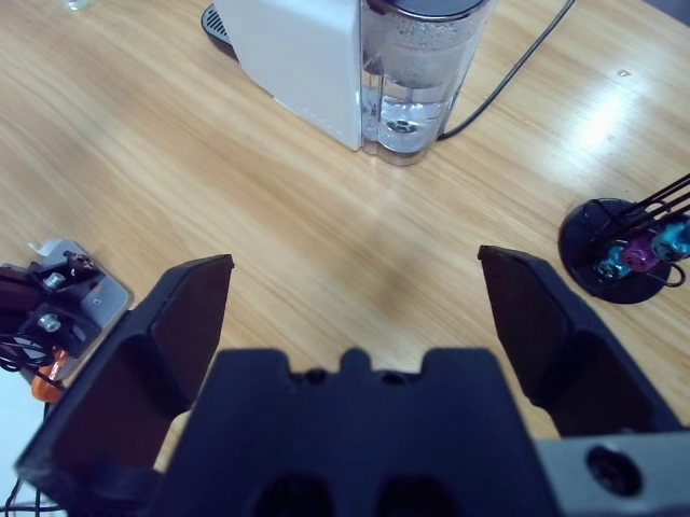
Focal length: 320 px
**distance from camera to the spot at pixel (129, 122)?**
Looks like 38.5 centimetres.

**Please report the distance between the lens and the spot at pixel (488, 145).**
Approximately 36.2 centimetres.

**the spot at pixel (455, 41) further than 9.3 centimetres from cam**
Yes

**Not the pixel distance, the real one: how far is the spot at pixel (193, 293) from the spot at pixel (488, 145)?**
About 36.6 centimetres, straight-line.

